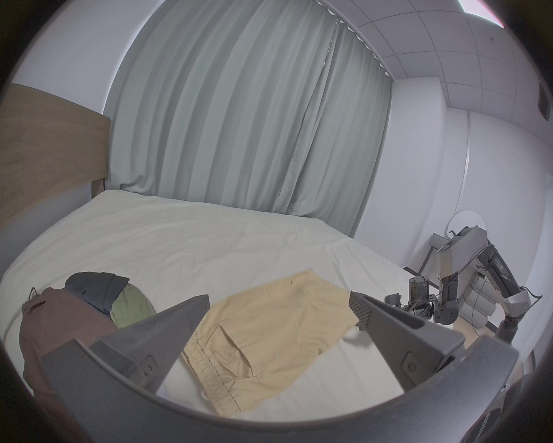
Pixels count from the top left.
Q1. In this picture, how far from the camera is the spot at (189, 206)?
A1. roughly 87.3 cm

Q2. If you measured straight from the spot at (221, 239) to the spot at (154, 289) with a ruler, what would you get?
A2. roughly 34.9 cm

Q3. Depth of the spot at (212, 159) from the viewer?
A3. roughly 98.9 cm

Q4. quick check: the spot at (221, 239) or the spot at (373, 178) closer to cam?
A4. the spot at (221, 239)

Q5. What's the depth of the spot at (154, 289) in this frame?
A5. roughly 26.7 cm

